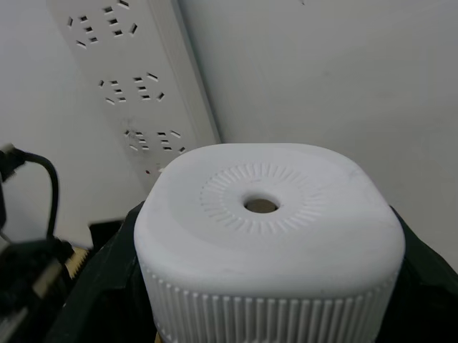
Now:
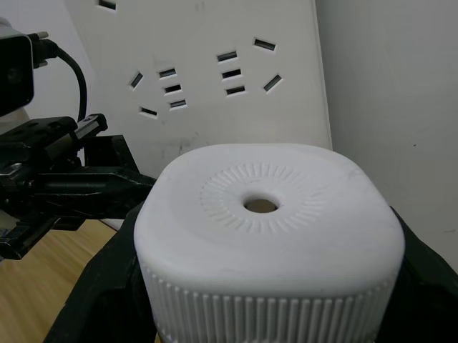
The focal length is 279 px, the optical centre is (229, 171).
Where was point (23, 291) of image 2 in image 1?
out of view
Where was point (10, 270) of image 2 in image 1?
out of view
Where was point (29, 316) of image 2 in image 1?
out of view
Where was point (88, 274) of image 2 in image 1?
on the gripper
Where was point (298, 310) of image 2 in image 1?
on the gripper
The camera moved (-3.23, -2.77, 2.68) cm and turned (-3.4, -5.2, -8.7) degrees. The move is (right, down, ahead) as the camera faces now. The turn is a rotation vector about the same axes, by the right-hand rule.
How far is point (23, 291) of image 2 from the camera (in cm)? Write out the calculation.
Same point in image 1: out of view, so can't triangulate
Estimated depth ≈ 39.6 cm
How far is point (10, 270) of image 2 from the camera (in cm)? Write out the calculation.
Same point in image 1: out of view, so can't triangulate
Estimated depth ≈ 43.7 cm
